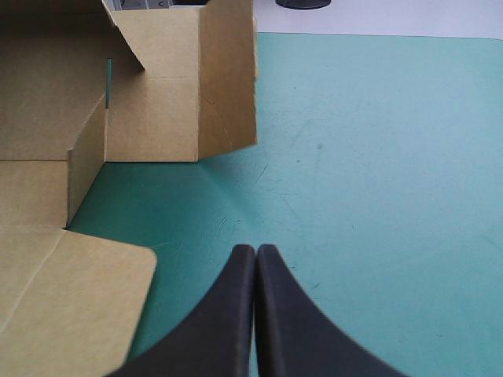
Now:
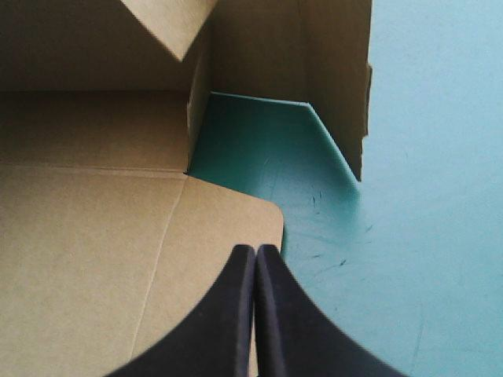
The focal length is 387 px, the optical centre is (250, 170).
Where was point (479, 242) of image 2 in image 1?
[415, 304]
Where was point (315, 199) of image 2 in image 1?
hidden
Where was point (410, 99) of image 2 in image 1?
[355, 182]
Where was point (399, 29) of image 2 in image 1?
[348, 130]
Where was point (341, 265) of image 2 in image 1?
hidden
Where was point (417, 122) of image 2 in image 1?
[361, 199]
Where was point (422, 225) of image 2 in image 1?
[364, 285]
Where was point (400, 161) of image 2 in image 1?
[345, 229]
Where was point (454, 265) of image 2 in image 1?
[393, 324]
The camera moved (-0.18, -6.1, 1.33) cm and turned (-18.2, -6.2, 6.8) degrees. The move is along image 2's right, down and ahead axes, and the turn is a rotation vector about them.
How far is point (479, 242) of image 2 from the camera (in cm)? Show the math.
Same point in image 1: (415, 304)
Lens distortion: small
Without the rotation = (415, 304) rotated by (18.2, 6.2, -6.8) degrees = (465, 157)
Parallax in y = 157 - 242 = -85 px
Pixels from centre = 157 - 170 = -13 px
Depth = (focal length × move down - pixels from centre × move ahead) / parallax = (387 × (-6.1) - (-13) × 1.33) / (-85) = (-2360.7 - (-17.29)) / (-85) = -2343.41 / (-85) = 27.6 cm
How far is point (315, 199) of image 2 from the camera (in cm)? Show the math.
Same point in image 1: hidden, so can't triangulate
Depth by eye ≈ 31.4 cm
